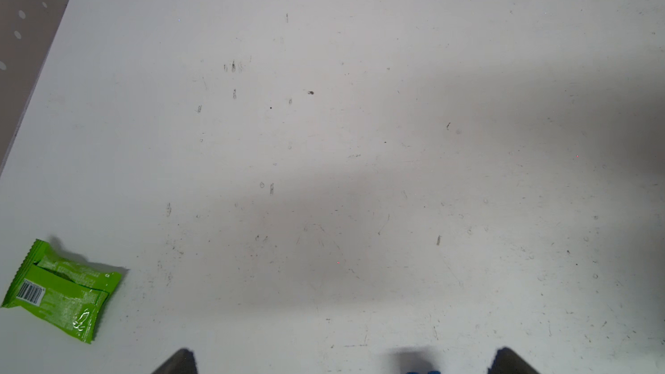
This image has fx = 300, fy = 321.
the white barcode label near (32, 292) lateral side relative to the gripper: Left.
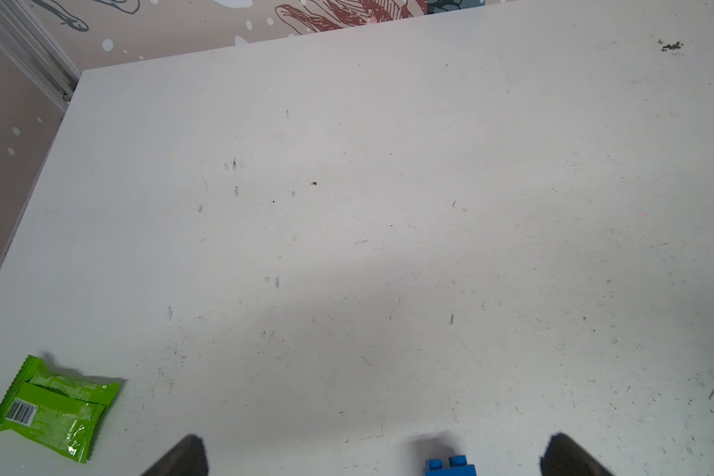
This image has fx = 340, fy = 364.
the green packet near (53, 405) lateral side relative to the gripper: Left.
